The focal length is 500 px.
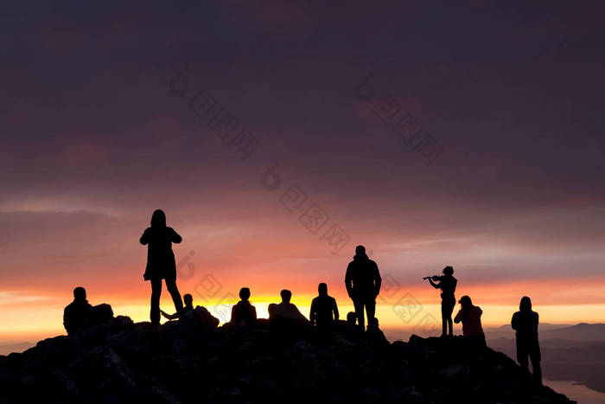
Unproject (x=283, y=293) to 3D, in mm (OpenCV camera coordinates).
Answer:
(-710, 3498, 19203)

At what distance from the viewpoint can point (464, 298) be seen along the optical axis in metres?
21.0

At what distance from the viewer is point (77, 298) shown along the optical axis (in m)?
17.5

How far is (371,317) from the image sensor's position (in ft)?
63.6

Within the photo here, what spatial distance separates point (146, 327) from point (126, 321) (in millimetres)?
798

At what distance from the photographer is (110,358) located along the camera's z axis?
13953 mm

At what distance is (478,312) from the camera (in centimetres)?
2067

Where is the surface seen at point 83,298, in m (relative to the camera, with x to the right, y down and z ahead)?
(-7.68, 3.40, 17.64)

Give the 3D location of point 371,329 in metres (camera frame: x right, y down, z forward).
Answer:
(2.64, 4.87, 19.30)

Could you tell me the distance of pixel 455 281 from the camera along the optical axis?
21.8m

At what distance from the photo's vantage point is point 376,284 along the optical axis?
61.9 feet

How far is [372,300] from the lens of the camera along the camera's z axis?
18984mm

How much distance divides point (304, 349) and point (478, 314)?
8.32 metres

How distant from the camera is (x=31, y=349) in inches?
647
